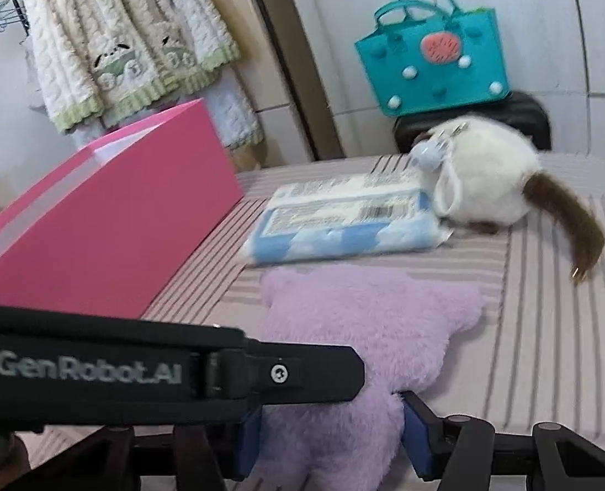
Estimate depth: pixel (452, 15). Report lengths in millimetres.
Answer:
745 millimetres.
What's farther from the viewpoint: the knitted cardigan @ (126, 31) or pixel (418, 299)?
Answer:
The knitted cardigan @ (126, 31).
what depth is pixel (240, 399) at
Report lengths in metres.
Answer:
0.080 metres.
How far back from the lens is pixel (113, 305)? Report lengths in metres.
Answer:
0.271 metres.
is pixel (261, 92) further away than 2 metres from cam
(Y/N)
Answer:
N.
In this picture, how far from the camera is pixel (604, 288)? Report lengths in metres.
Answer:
0.177 metres.
